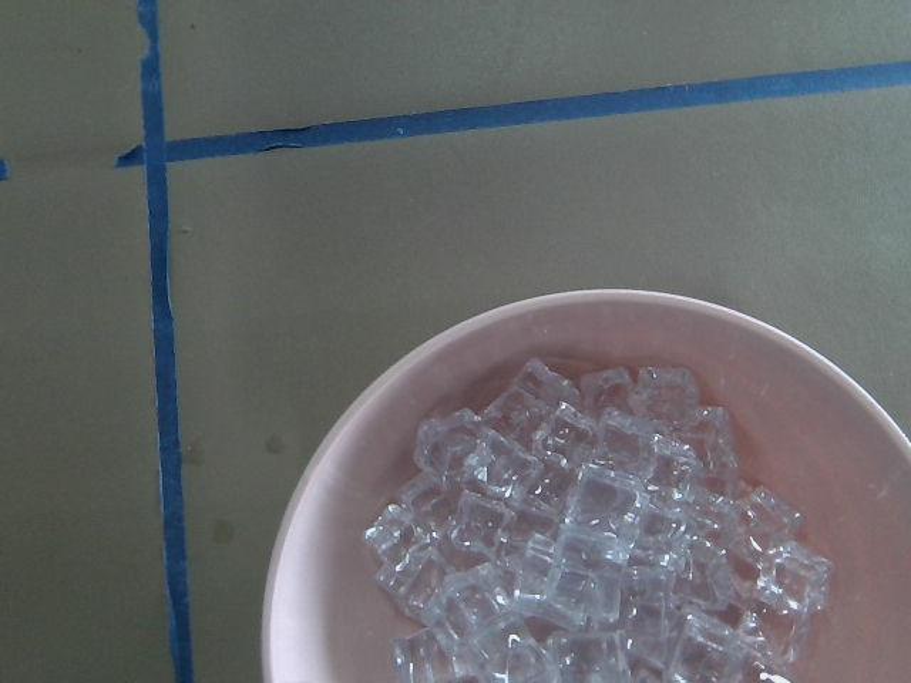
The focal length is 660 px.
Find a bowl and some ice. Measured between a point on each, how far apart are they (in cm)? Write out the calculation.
Bowl: pixel (817, 440), depth ≈ 21.4 cm
Ice: pixel (590, 658), depth ≈ 23.4 cm
Gap in the image plane ≈ 10.7 cm
Depth gap = 23.4 - 21.4 = 2.0 cm
Total distance = √(gap in the image plane² + depth gap²) = √(10.7² + 2.0²) = 10.9 cm
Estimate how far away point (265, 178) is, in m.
0.302
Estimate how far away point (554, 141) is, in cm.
29.6
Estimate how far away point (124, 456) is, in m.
0.299
